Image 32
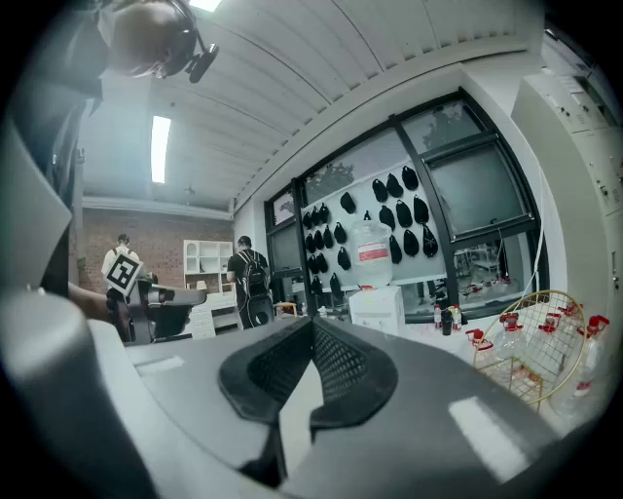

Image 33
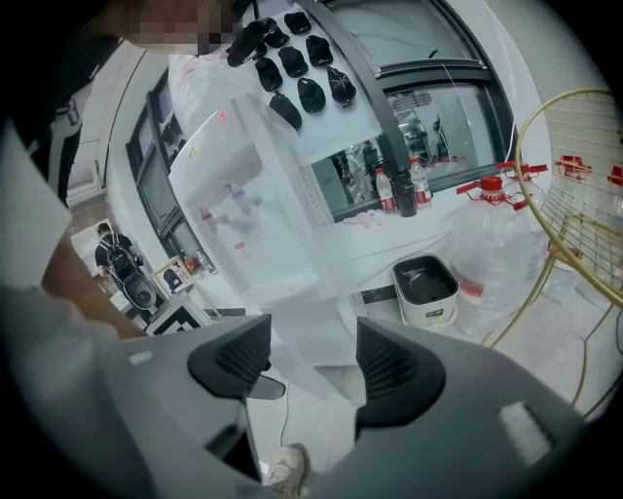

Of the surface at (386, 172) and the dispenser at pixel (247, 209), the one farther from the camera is the surface at (386, 172).
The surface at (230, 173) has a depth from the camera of twenty-five centimetres.
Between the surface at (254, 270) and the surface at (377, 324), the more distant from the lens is the surface at (254, 270).
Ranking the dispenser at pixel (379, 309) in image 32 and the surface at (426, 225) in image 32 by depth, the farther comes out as the surface at (426, 225) in image 32.
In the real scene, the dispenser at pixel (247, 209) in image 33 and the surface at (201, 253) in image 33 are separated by one hundred forty-two centimetres, point to point.
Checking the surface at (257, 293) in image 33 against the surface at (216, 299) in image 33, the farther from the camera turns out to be the surface at (216, 299) in image 33.
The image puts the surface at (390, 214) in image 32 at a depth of one hundred thirty-six centimetres.
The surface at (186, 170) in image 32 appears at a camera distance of one hundred eighty-one centimetres.
